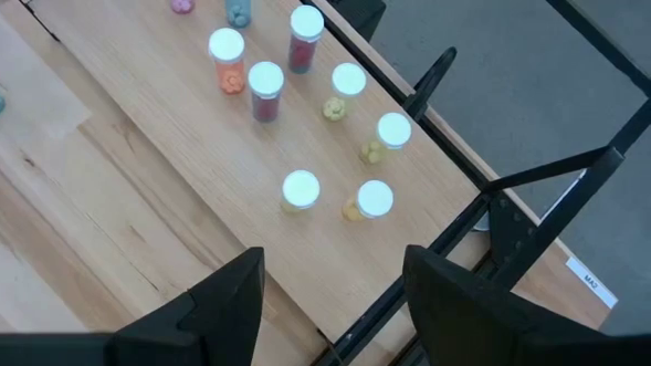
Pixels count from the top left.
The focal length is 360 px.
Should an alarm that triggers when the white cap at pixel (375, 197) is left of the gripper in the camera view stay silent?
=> yes
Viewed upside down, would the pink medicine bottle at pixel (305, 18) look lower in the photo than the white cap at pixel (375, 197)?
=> yes
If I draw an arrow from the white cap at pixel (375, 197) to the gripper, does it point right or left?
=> left
